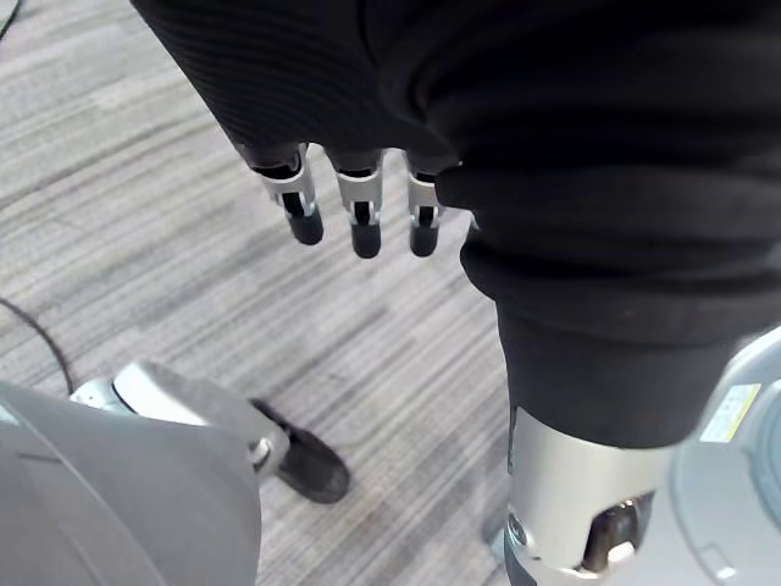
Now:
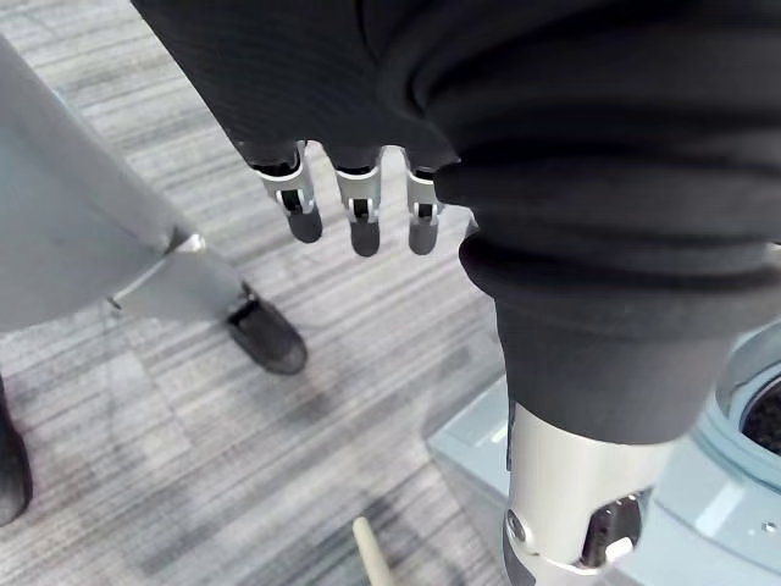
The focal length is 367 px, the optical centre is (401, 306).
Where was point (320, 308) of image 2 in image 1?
[354, 423]
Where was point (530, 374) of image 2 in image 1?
on the gripper
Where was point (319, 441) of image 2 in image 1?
[377, 567]
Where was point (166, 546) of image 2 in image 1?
out of view
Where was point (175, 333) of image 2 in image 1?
hidden
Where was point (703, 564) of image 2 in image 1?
out of view
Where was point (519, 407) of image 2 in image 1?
on the gripper
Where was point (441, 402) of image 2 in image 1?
[494, 497]
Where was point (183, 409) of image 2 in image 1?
hidden
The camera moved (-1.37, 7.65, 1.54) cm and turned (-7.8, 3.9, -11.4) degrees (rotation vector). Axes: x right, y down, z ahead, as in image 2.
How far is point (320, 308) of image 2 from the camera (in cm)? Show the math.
Match in image 1: (354, 423)
Lens distortion: small
Without the rotation = (354, 423) rotated by (7.8, -3.9, 11.4) degrees = (313, 358)
Parallax in y = 358 - 308 = 50 px
Pixels from centre = 358 - 306 = 52 px
Depth = (focal length * move down - pixels from centre * move ahead) / parallax = (367 * 7.65 - 52 * 1.54) / 50 = (2807.55 - 80.08) / 50 = 2727.47 / 50 = 54.5 cm
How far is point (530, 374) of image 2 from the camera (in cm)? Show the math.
Match in image 1: it moves with the camera, so can't triangulate
Estimated depth ≈ 6.5 cm
